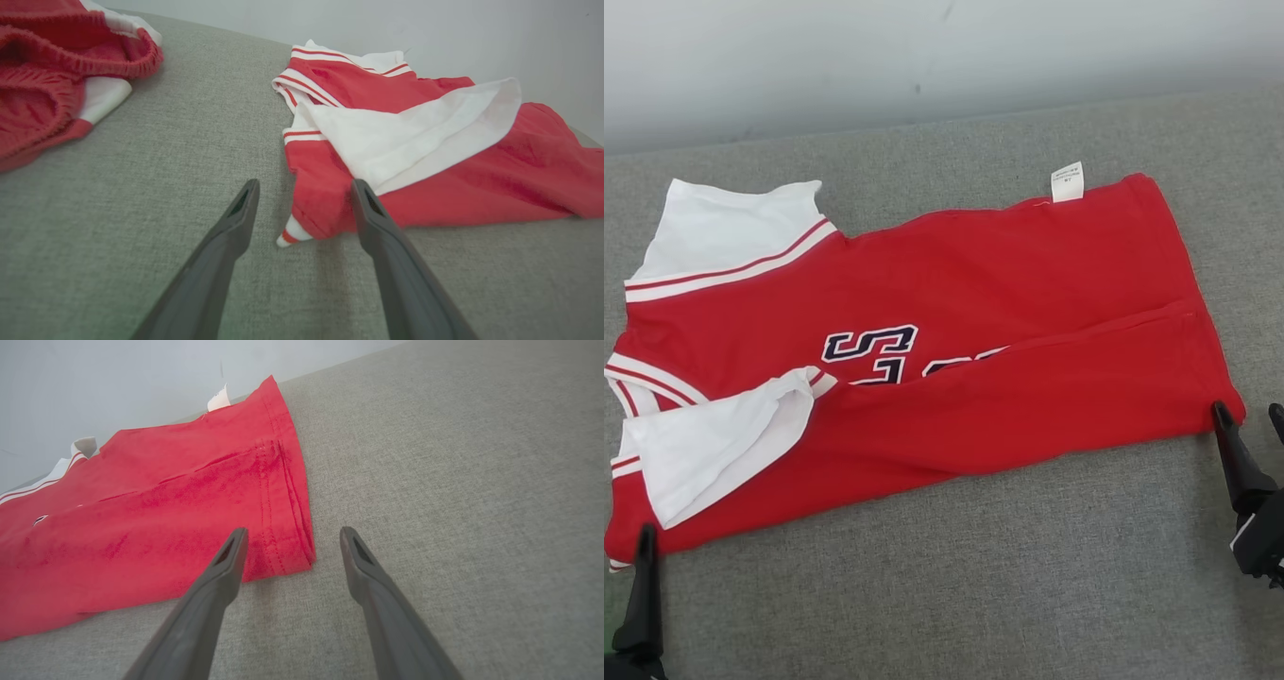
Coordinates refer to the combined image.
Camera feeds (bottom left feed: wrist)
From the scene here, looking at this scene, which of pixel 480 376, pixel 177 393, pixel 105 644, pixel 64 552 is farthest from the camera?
pixel 177 393

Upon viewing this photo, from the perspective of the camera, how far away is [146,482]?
0.637 ft

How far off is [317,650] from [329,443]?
0.133m

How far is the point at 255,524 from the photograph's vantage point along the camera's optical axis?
0.127 metres

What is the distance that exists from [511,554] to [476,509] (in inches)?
1.01

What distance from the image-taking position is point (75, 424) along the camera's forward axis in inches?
18.24

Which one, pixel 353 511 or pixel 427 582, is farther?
pixel 353 511

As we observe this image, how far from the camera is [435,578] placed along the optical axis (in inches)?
4.02

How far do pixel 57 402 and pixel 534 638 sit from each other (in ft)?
2.343

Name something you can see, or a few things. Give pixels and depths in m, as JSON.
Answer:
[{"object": "garment", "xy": [142, 539], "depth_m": 0.142}]

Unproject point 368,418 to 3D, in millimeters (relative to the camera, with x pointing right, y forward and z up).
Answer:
(52, 182, 70)

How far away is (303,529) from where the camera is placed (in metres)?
0.121

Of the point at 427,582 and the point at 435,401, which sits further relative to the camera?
the point at 435,401

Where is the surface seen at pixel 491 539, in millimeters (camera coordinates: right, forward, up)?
(88, 106, -15)

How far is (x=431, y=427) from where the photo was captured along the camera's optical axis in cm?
15.8

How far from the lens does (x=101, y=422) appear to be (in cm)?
46.8

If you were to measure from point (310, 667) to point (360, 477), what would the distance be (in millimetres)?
104

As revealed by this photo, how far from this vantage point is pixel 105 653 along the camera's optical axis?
119 mm
